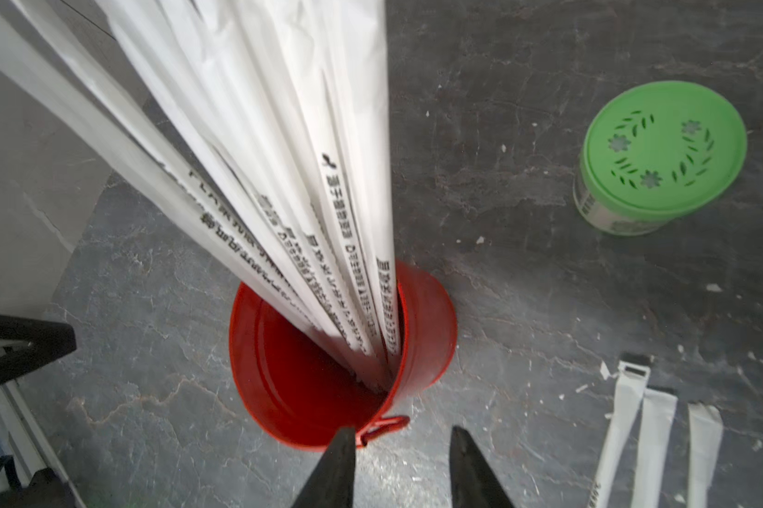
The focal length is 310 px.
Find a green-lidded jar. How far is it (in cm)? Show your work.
Location: (660, 151)
Endpoints: (623, 92), (684, 214)
Size in pixels = √((684 − 623)² + (214 − 92)²) = 136 px
Physical size ≈ 6.8 cm
Depth = focal length × physical size / size in pixels = 310 × 6.8 / 136 = 15.5 cm
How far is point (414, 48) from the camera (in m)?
0.28
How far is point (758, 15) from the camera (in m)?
0.19
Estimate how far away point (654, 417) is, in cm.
17.9
